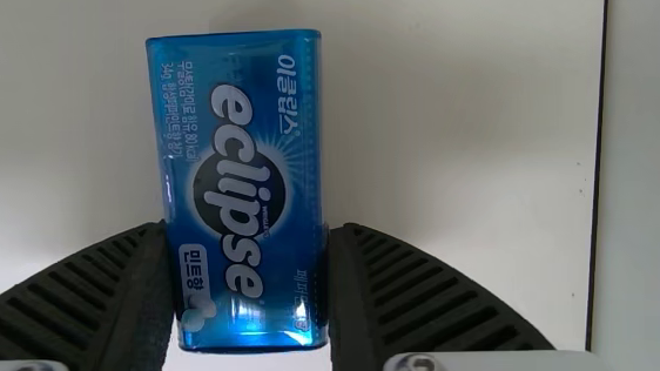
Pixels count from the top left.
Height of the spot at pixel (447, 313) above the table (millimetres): 59
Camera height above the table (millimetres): 135
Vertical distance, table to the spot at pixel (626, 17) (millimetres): 0
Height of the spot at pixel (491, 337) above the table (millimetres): 66
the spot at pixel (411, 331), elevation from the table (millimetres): 62
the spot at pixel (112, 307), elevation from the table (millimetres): 53
